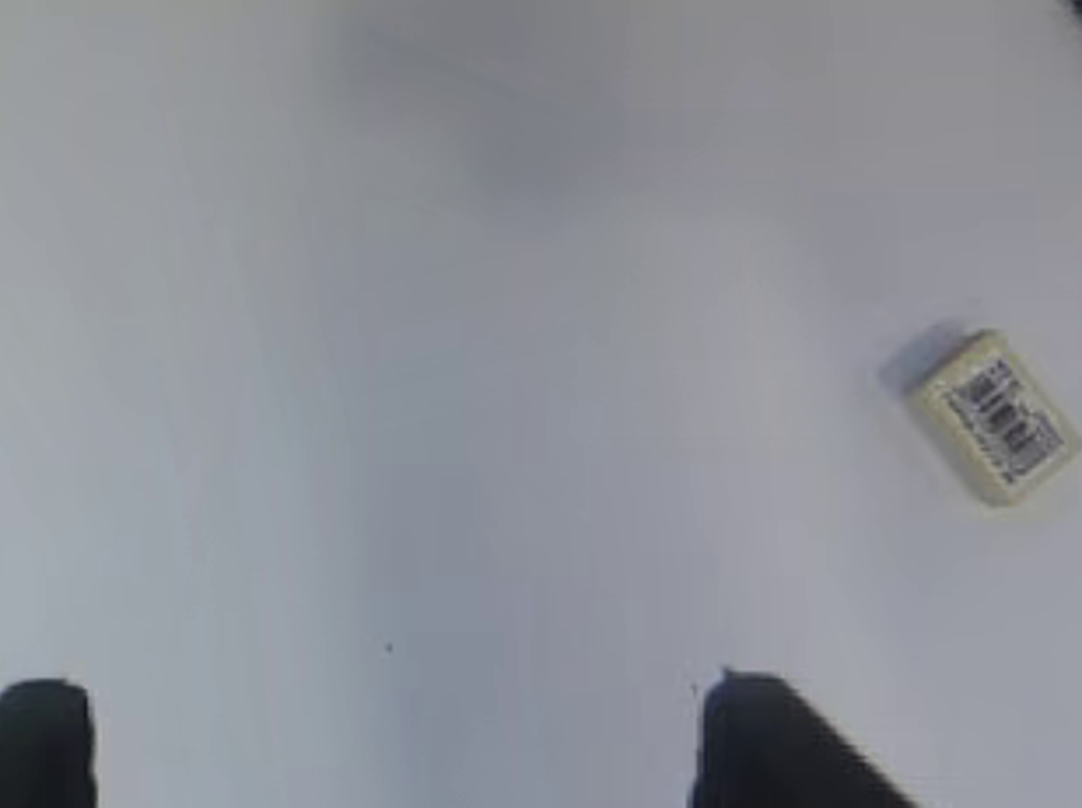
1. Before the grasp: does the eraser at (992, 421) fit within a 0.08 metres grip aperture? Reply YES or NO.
YES
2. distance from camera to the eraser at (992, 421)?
about 14.3 inches
